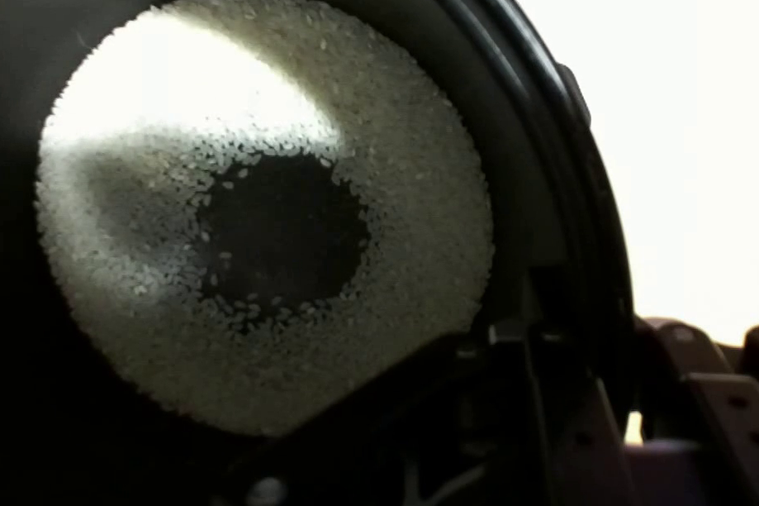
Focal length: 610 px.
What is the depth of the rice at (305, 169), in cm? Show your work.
True size ≈ 15.1 cm
Endpoints: (69, 305), (441, 92)
Size in pixels = √((441 - 69)² + (305 - 92)²) = 429 px
Depth = focal length × true size / size in pixels = 610 × 15.1 / 429 = 21.5 cm
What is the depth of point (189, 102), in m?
0.20
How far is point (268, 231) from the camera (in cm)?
21.3
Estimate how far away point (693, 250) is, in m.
0.44
